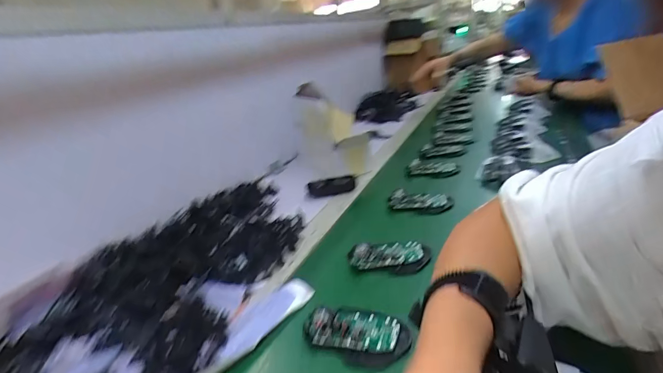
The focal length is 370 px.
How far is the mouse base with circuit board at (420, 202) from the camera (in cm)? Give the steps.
Endpoints: (387, 199), (453, 204)
Physical size ≈ 12.1 cm
Apparent size = √((453 - 387)² + (204 - 199)²) = 66 px
Distance = focal length · physical size / apparent size = 370 · 12.1 / 66 = 67.8 cm
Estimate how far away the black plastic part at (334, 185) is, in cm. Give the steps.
Endpoints: (307, 190), (356, 182)
Physical size ≈ 10.7 cm
Apparent size = √((356 - 307)² + (190 - 182)²) = 50 px
Distance = focal length · physical size / apparent size = 370 · 10.7 / 50 = 79.2 cm
